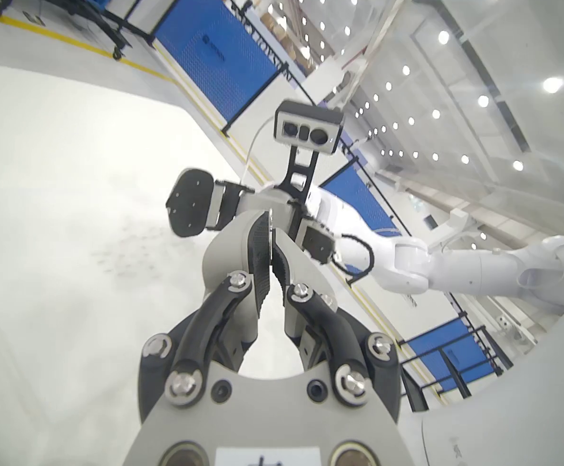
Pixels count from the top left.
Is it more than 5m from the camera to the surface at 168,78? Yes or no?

no

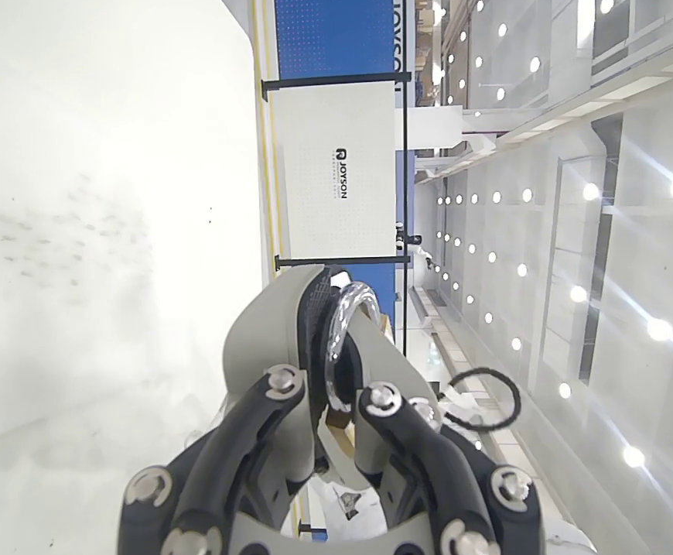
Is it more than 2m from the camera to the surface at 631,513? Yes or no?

yes

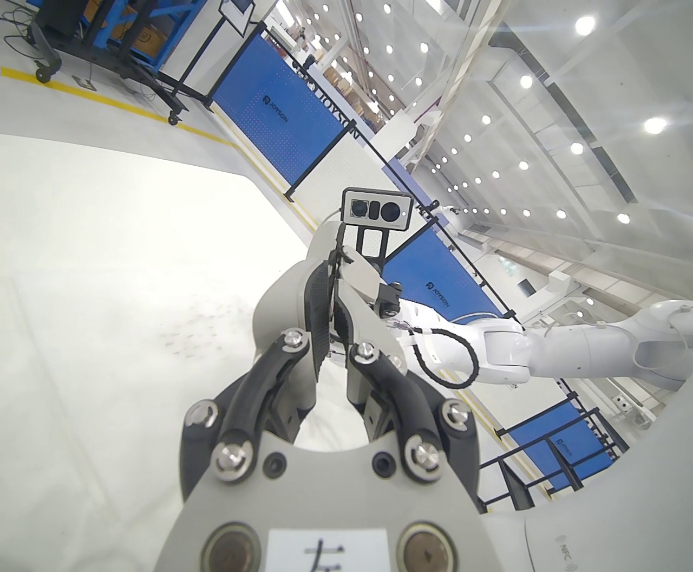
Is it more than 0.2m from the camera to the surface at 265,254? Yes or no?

yes

